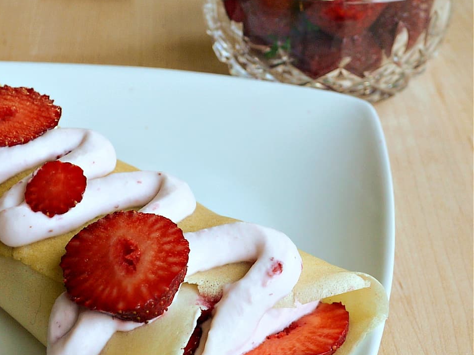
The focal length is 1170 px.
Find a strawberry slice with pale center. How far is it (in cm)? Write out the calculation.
Position in the image: (126, 264)
Edge pixels: (63, 277), (187, 252)
Span in pixels = √((187 − 63)² + (277 − 252)²) = 126 px
True span ≈ 3.7 cm
Distance = focal length × true span ÷ span in pixels = 1170 × 3.7 ÷ 126 = 34.4 cm
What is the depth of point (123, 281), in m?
0.34
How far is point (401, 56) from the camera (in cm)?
49.7
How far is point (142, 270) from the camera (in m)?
0.34
